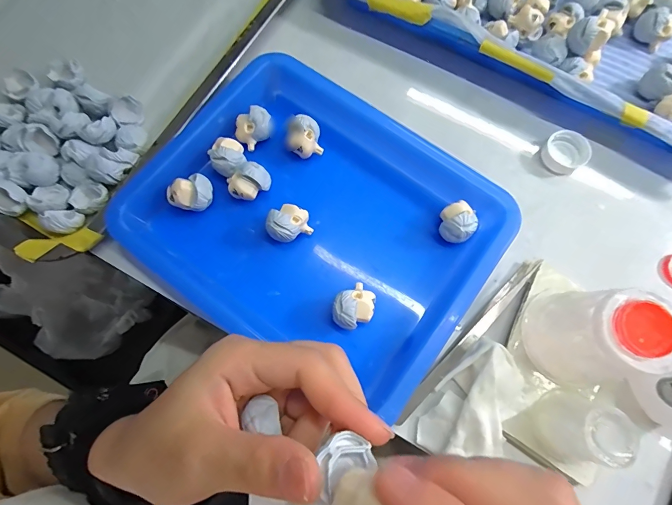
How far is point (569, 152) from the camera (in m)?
0.26
